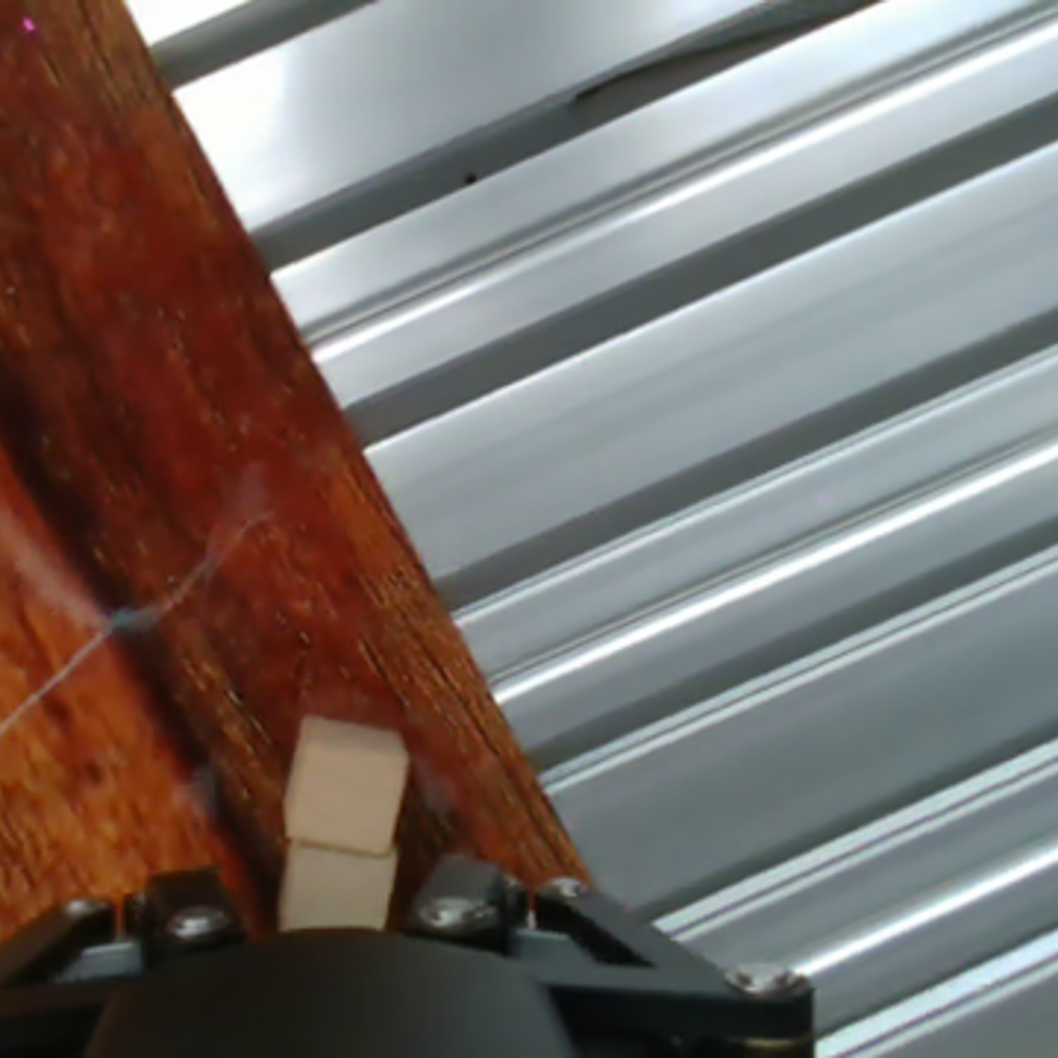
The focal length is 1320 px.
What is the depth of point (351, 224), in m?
0.267
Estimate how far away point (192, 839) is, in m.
0.271
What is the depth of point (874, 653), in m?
0.278
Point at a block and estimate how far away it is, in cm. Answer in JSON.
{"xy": [351, 759], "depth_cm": 25.1}
